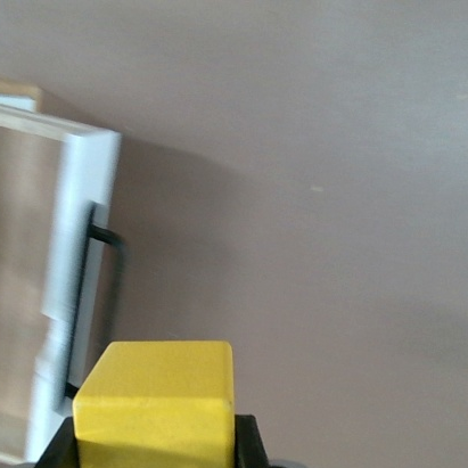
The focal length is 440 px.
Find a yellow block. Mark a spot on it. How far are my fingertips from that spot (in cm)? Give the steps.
Where the fingertips would meet: at (159, 435), depth ≈ 16.4 cm
Yellow block: at (154, 404), depth ≈ 13.8 cm
Ahead = object depth - fingertip depth = 13.8 - 16.4 = -2.6 cm
Right of the fingertips ≈ 0.0 cm
Down from the fingertips ≈ -1.9 cm
Straight-line distance = √(ahead² + right² + down²) = √((-2.6)² + 0.0² + (-1.9)²) = 3.2 cm
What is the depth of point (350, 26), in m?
0.407
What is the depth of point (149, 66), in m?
0.452
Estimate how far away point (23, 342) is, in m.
0.427
